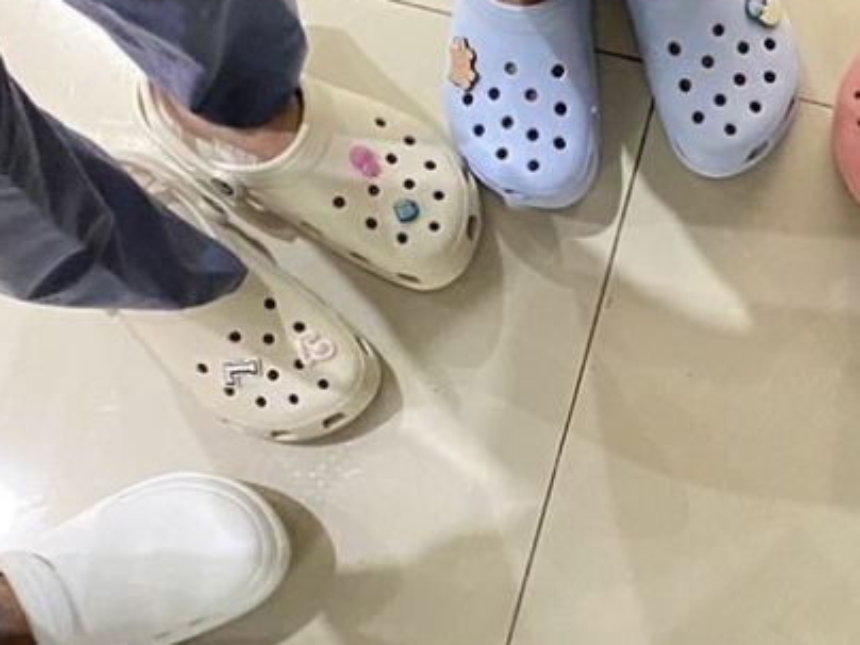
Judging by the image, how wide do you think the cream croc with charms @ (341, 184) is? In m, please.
0.11
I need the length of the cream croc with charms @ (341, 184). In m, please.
0.25
